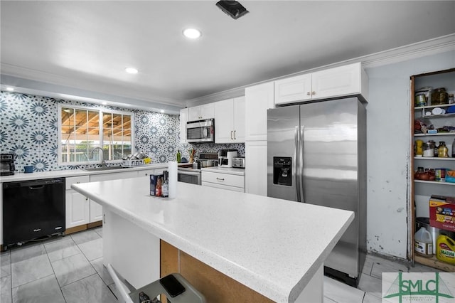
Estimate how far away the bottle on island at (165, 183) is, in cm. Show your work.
Edges: (165, 170), (165, 197)
Real span ~ 18.8 cm
Apparent span = 197 - 170 = 27 px
Focal length ~ 210 px
Distance from the camera = focal length * real span / apparent span = 210 * 18.8 / 27 = 146.2 cm
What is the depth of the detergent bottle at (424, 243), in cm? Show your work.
Edges: (423, 226), (424, 255)
Real span ~ 30.9 cm
Apparent span = sqrt((424 - 423)**2 + (255 - 226)**2) = 29 px
Distance from the camera = focal length * real span / apparent span = 210 * 30.9 / 29 = 223.8 cm
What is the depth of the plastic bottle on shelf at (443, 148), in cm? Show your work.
Edges: (442, 141), (442, 157)
Real span ~ 17.2 cm
Apparent span = 157 - 141 = 16 px
Distance from the camera = focal length * real span / apparent span = 210 * 17.2 / 16 = 225.8 cm
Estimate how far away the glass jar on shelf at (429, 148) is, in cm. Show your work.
Edges: (429, 140), (429, 157)
Real span ~ 18.0 cm
Apparent span = 157 - 140 = 17 px
Distance from the camera = focal length * real span / apparent span = 210 * 18.0 / 17 = 222.4 cm
